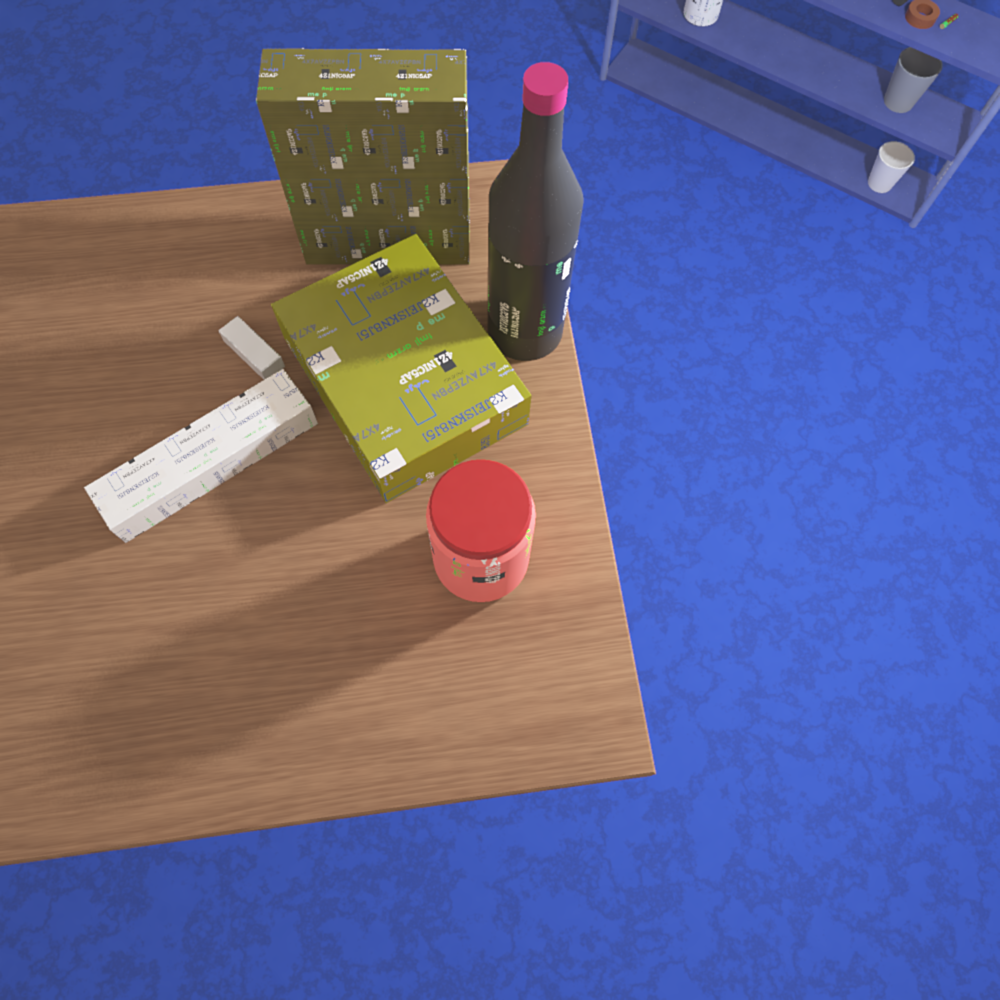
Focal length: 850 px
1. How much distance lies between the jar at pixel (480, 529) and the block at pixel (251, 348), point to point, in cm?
33.1 cm
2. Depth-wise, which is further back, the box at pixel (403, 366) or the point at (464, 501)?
the box at pixel (403, 366)
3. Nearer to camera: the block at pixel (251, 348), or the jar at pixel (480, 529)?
the jar
